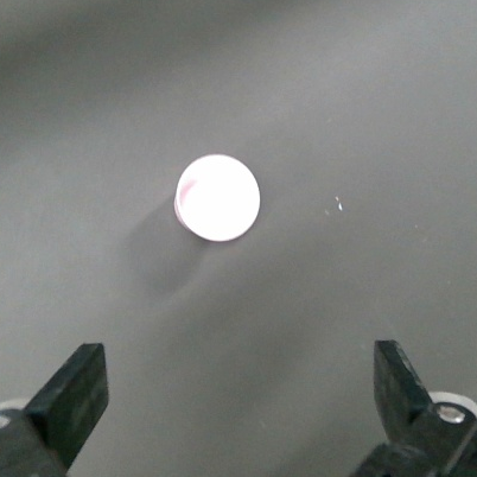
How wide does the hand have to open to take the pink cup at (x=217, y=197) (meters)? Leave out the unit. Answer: 0.08
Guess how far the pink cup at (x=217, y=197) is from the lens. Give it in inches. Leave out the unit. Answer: 17
